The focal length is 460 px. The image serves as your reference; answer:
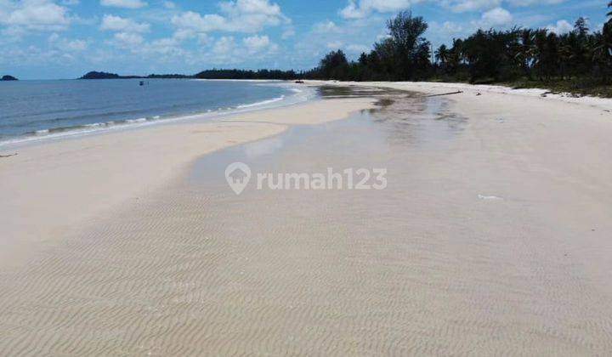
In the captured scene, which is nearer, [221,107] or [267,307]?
[267,307]

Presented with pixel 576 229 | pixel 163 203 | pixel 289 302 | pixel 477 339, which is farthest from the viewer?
pixel 163 203

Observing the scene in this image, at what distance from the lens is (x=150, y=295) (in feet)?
14.4

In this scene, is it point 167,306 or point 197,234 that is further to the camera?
point 197,234

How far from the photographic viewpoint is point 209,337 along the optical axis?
368cm

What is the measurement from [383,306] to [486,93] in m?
42.0

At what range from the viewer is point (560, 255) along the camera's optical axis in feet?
16.8

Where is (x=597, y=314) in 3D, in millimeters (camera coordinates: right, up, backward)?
(2476, -1150, -3908)

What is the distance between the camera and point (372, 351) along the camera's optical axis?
348 centimetres

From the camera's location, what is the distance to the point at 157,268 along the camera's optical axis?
5016mm

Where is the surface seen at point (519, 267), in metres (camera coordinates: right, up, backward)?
(2.25, -0.94, -4.86)

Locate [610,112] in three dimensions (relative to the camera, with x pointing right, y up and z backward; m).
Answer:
(12.72, 2.75, -19.23)

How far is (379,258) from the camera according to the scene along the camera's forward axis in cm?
516

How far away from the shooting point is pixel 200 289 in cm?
450

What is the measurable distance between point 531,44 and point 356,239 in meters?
66.5

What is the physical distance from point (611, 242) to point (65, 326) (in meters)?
5.86

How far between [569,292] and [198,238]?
13.7ft

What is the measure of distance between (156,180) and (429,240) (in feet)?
19.4

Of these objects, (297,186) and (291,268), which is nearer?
(291,268)

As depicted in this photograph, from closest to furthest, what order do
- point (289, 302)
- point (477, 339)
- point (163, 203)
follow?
1. point (477, 339)
2. point (289, 302)
3. point (163, 203)

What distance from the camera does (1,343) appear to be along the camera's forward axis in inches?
145

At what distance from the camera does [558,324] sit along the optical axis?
3.78 m

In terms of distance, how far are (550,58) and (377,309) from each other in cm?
6034
